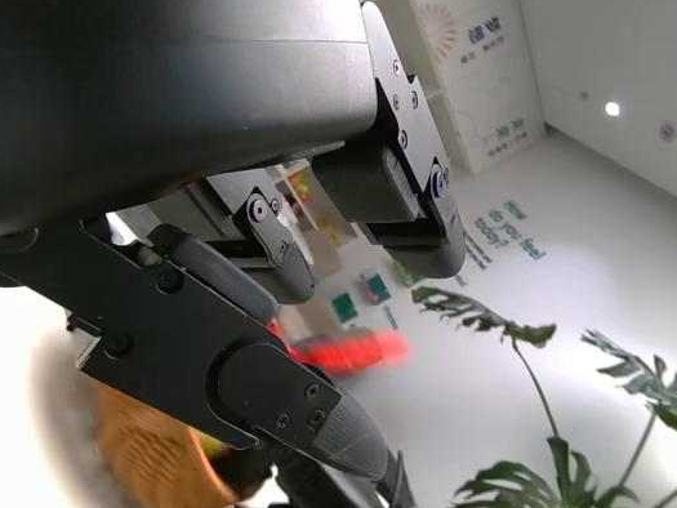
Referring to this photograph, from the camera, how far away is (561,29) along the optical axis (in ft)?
10.458

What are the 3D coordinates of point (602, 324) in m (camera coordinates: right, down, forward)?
(1.472, 0.392, 2.737)

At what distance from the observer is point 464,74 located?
12.177ft

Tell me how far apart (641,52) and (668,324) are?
1464mm

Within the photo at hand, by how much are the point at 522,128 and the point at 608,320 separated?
6.223 feet

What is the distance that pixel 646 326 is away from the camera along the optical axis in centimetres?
260.0

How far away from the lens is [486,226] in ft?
12.095

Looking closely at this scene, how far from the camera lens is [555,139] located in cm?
395.7

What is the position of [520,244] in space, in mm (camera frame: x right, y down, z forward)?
(1242, -66, 3416)

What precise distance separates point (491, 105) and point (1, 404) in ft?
13.189

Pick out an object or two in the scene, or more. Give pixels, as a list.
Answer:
- basket (148, 450)

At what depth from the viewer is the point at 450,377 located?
2.983 meters

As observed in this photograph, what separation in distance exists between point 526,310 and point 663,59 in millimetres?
1536

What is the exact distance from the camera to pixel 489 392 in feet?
9.201

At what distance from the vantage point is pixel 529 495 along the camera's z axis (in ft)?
4.830

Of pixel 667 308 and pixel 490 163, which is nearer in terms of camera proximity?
pixel 667 308

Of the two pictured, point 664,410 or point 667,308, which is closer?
point 664,410

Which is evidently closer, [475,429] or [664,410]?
[664,410]
